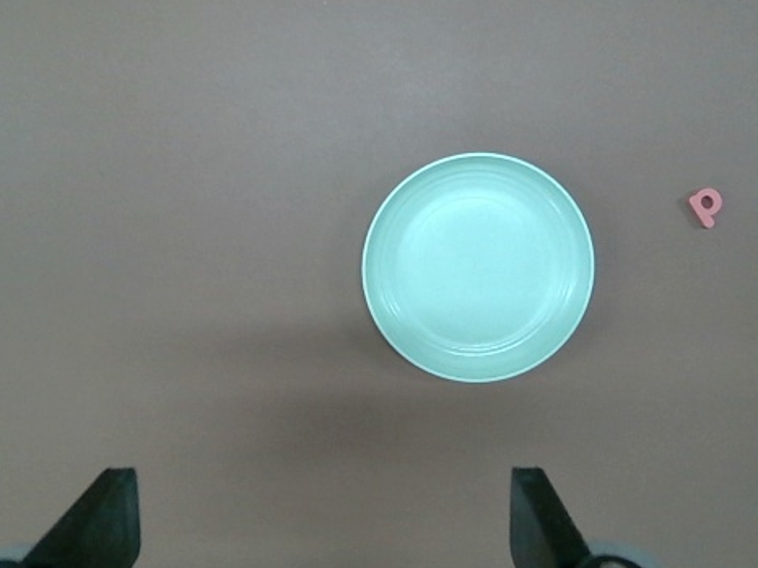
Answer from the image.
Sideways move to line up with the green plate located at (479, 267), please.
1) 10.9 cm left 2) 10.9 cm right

2)

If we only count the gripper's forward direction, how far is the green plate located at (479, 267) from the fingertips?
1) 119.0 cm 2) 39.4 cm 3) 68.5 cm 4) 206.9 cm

2)

